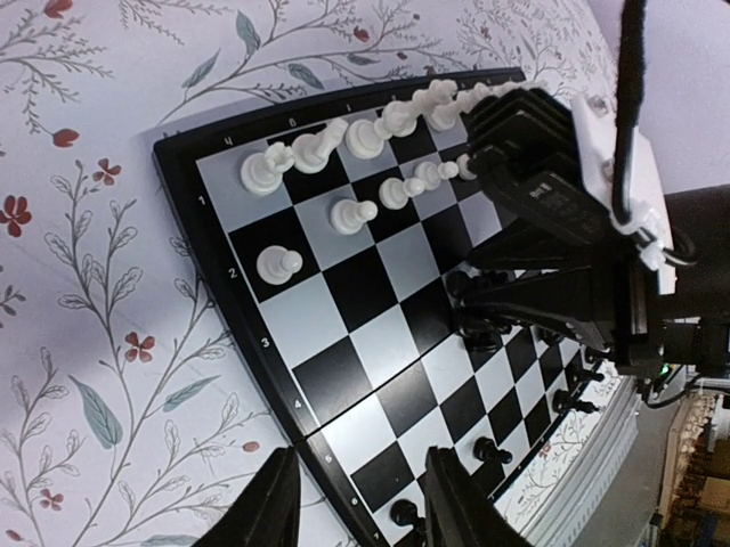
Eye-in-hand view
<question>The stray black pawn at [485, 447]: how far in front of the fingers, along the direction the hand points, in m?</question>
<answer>About 0.086m</answer>
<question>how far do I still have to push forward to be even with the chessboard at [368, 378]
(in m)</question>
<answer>About 0.078m</answer>
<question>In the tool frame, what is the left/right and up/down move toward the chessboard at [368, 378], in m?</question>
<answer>Right 0.003m, down 0.038m</answer>
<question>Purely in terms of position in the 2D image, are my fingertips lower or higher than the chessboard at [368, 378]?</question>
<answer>Lower</answer>
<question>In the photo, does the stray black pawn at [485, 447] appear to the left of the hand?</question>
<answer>No</answer>
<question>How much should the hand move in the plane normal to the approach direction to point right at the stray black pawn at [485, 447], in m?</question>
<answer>Right 0.076m, down 0.107m</answer>
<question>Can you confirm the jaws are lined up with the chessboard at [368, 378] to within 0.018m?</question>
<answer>No</answer>
